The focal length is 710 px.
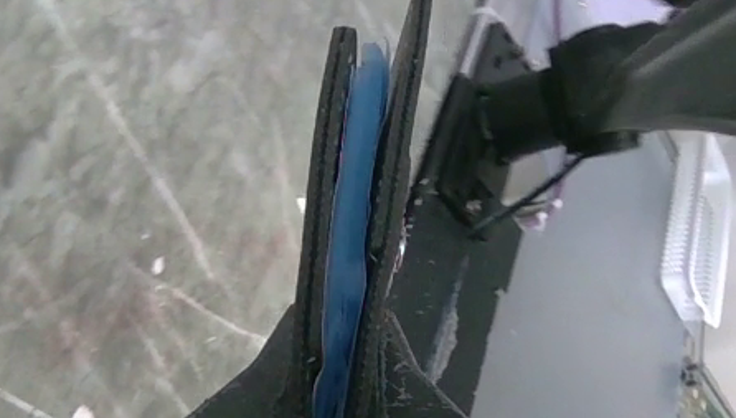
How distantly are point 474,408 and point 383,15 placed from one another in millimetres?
292

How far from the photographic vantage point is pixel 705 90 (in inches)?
5.03

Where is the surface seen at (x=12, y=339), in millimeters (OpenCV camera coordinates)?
(-144, 53, 288)

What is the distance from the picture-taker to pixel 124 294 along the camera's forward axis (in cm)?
32.8

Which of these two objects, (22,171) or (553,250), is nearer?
(22,171)

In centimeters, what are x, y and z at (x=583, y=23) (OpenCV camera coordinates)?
(23.9, -20.4, 79.2)

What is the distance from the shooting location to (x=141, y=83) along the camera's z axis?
1.170 feet

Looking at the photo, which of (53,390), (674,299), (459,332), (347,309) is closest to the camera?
(347,309)

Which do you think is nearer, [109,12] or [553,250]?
[109,12]

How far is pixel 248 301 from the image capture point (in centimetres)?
38.2

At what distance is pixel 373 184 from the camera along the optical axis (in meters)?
0.104

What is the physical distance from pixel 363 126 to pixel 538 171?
1.808 feet

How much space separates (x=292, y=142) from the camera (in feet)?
1.402

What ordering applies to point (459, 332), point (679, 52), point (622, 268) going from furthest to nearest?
point (622, 268) > point (459, 332) > point (679, 52)

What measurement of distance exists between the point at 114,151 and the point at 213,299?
8.8cm

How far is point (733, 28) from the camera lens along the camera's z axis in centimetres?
11.8

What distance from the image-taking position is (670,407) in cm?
80.5

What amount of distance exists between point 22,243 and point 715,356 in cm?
187.4

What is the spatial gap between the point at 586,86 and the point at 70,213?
0.342 m

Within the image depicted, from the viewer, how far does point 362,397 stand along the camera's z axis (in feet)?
0.304

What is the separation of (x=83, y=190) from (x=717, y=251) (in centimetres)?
83.9

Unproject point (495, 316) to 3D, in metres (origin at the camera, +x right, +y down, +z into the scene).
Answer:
(0.100, 0.084, 0.554)

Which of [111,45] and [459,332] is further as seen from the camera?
[459,332]
